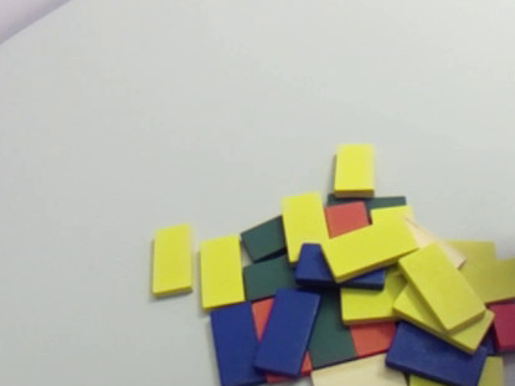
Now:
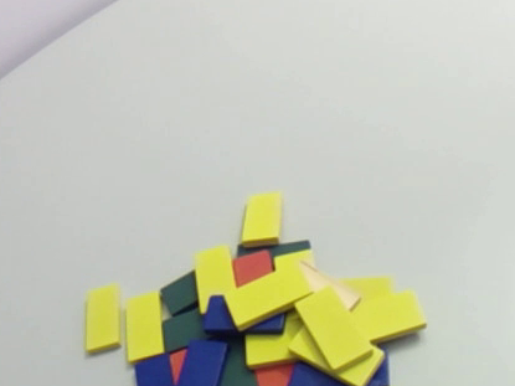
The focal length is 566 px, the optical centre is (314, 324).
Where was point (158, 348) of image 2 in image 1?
[238, 295]
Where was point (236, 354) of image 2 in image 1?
[330, 308]
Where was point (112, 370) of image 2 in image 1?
[183, 317]
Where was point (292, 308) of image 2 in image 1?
[395, 263]
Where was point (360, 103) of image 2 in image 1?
[450, 66]
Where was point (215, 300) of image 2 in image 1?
[308, 249]
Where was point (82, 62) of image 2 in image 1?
[144, 0]
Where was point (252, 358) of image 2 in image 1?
[349, 313]
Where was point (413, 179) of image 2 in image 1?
[509, 147]
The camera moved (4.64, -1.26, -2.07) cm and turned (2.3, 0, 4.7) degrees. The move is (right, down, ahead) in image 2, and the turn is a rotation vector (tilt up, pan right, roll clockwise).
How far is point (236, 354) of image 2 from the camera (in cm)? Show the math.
Match in image 1: (330, 308)
Lens distortion: small
With the camera's turn undone = (330, 308) rotated by (-2.3, 0, -4.7) degrees = (330, 329)
Parallax in x = 330 − 236 = 94 px
Pixels from centre = 330 − 314 = 16 px
Depth = (focal length × move right − pixels from centre × move ahead) ÷ parallax = (566 × 4.64 − 16 × (-2.07)) ÷ 94 = (2626.24 − (-33.12)) ÷ 94 = 2659.36 ÷ 94 = 28.3 cm
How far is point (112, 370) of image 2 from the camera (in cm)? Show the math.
Match in image 1: (183, 317)
Lens distortion: too large to triangulate
Estimated depth ≈ 30.0 cm
